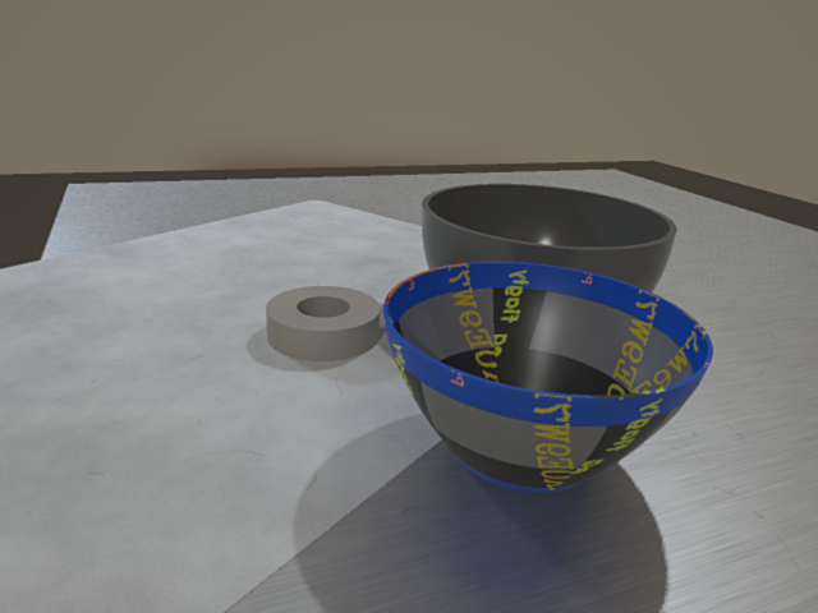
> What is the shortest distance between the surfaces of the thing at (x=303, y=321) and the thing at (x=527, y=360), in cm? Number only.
5.9
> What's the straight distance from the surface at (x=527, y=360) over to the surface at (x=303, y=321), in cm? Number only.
12.6
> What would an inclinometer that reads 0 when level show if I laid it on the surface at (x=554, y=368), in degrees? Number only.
57
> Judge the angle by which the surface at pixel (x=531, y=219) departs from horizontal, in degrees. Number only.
79
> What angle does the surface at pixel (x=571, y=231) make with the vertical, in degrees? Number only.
14
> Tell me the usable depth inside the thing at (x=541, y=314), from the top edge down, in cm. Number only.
6.0
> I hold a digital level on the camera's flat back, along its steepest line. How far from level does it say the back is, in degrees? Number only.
67
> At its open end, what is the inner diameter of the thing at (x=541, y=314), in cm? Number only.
13.0
